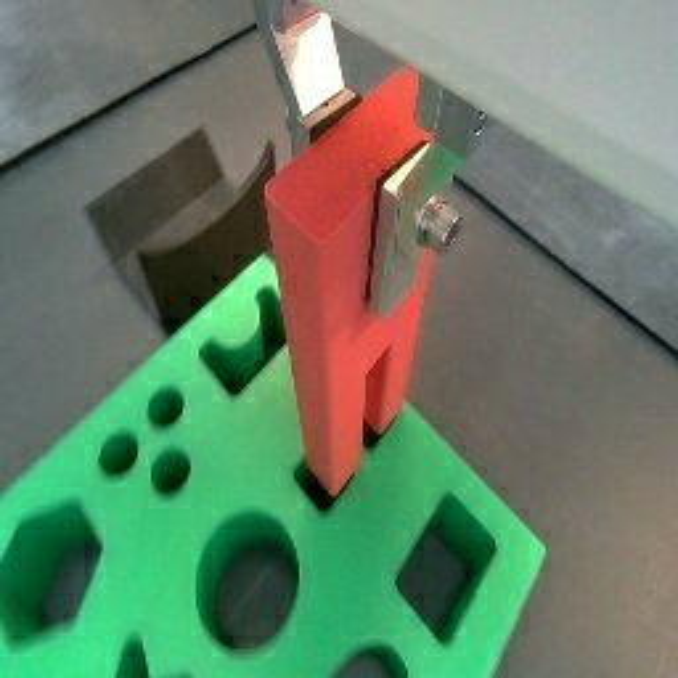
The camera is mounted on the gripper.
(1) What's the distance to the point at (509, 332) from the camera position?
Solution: 35.0 centimeters
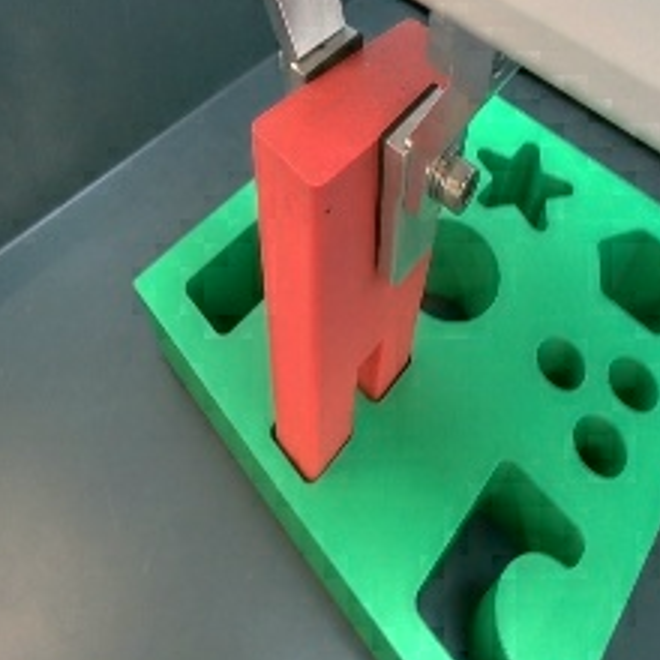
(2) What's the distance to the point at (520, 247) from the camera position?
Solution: 25.3 centimeters
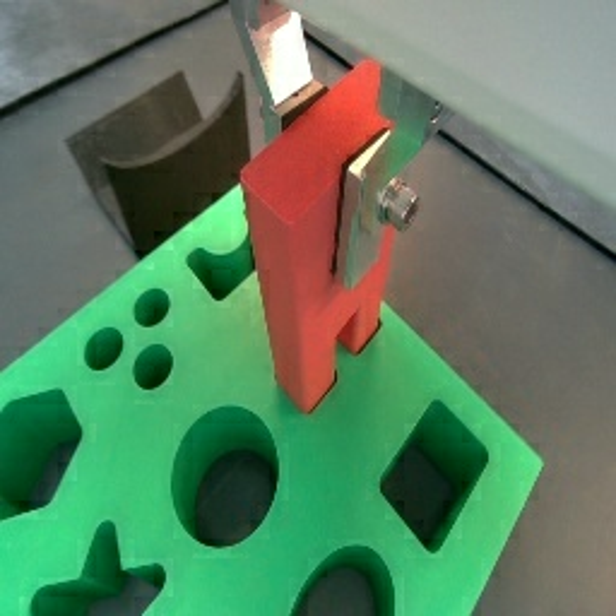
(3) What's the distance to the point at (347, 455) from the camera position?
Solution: 19.0 centimeters
